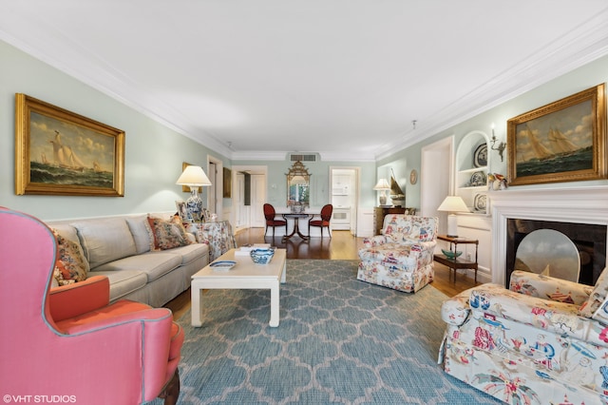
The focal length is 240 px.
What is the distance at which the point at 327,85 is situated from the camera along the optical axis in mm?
2920

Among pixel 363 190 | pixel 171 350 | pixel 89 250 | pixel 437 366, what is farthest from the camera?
pixel 363 190

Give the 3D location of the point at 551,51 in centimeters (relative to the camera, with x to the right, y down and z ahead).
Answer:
(223, -136, 218)

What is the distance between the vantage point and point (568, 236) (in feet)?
7.26

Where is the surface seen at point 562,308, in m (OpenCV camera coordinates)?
(1.28, 0.52, 1.19)

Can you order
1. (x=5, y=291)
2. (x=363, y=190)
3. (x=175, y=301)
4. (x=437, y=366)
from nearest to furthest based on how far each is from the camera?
(x=5, y=291)
(x=437, y=366)
(x=175, y=301)
(x=363, y=190)

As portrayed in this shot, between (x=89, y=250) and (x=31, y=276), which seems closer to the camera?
(x=31, y=276)

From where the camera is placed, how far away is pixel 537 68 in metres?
2.38

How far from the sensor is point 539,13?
1769 millimetres

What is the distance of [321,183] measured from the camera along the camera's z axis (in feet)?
23.4

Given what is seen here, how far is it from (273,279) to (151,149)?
2.84 metres

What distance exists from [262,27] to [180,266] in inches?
100

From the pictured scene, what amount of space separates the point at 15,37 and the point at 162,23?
1124 mm

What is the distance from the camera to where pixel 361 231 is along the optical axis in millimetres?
7129

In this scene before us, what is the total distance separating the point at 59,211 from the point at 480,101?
4851 millimetres

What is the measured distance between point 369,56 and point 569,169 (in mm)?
2113

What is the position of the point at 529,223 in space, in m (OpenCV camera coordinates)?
(2.37, 0.22, 2.54)

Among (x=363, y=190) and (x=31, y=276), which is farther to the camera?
(x=363, y=190)

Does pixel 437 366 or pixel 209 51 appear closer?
pixel 437 366

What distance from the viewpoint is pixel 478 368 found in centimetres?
136

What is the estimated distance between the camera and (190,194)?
4.55 m

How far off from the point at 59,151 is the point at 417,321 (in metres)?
3.59

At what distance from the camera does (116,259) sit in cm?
243
